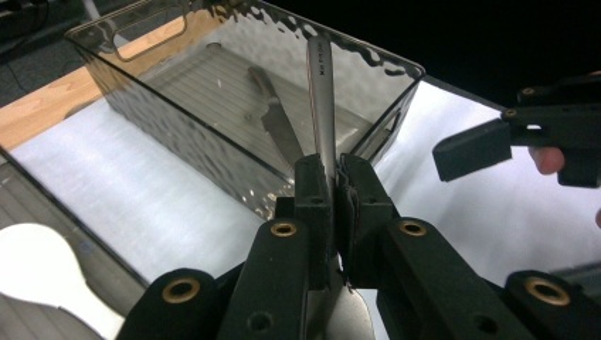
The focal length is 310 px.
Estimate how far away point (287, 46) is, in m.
0.316
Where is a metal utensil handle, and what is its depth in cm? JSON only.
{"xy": [318, 44], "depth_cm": 14.4}
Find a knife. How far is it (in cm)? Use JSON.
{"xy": [277, 122], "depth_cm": 30.6}
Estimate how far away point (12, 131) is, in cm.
31.4
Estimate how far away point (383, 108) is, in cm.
29.2
